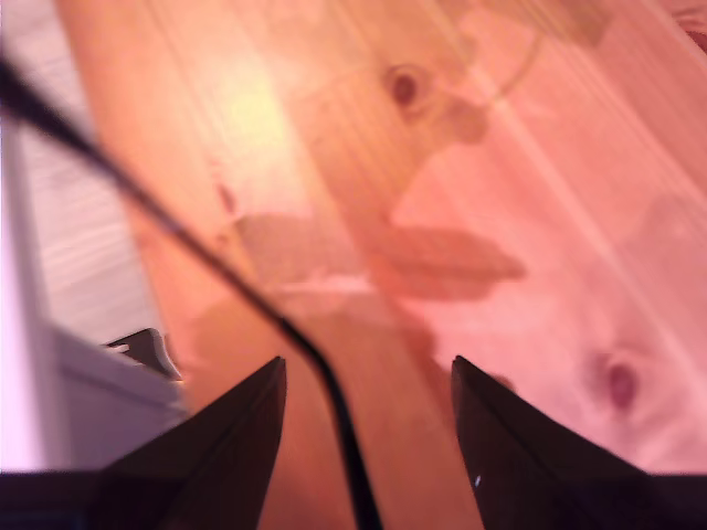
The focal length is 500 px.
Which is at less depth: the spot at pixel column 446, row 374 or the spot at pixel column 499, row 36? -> the spot at pixel column 446, row 374
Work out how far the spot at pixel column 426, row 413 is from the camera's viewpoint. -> approx. 0.191 m
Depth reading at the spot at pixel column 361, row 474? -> approx. 0.186 m
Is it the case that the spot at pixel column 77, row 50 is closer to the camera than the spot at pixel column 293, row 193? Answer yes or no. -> no
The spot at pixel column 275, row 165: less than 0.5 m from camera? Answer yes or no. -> yes
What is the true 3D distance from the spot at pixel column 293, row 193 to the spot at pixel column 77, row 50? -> approx. 0.152 m
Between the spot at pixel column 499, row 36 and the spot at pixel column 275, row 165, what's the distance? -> approx. 0.128 m
